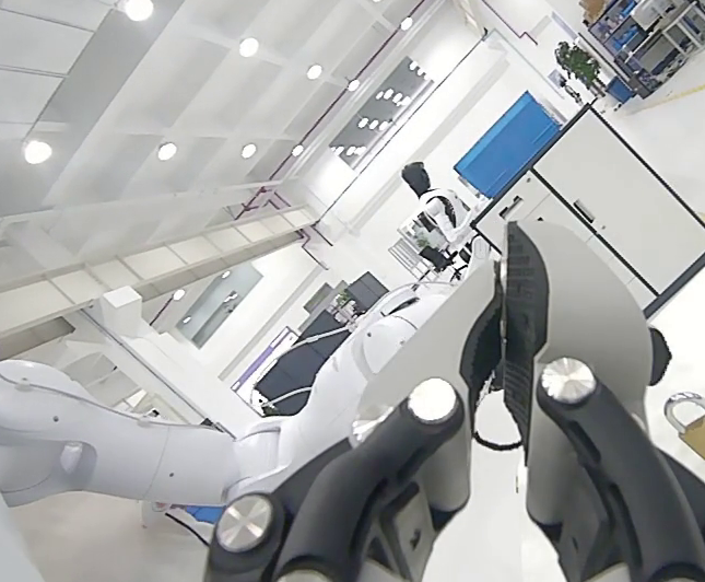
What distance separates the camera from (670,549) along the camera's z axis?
5.6cm

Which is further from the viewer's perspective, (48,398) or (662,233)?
(662,233)

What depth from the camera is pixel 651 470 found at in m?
0.066

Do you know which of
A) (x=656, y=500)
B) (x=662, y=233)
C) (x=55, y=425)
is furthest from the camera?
(x=662, y=233)

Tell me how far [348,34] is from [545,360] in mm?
6129

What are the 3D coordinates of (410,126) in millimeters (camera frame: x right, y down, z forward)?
(644, -1842, 5682)

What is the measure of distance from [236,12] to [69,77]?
1363 mm

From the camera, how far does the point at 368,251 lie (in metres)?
5.700

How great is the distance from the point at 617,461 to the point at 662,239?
2.385 metres

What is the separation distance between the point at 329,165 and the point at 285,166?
20.38 inches

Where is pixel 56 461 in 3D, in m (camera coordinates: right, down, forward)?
(-0.318, 0.183, 0.640)

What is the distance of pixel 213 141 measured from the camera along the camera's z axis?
213.54 inches

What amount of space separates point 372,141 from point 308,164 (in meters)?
0.800

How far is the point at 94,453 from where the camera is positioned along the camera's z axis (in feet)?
2.128

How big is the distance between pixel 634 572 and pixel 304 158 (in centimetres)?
637.9

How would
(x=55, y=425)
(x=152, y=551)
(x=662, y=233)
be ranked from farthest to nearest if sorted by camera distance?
(x=662, y=233) → (x=152, y=551) → (x=55, y=425)

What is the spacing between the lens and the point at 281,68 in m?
5.300

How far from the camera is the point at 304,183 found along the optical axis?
626.7cm

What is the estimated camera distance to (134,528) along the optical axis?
1057mm

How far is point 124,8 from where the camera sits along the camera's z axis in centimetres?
346.4

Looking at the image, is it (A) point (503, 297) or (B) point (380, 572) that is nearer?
(B) point (380, 572)

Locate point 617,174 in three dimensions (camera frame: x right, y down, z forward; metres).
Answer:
(1.124, -0.504, 2.034)

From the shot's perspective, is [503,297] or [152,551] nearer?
[503,297]
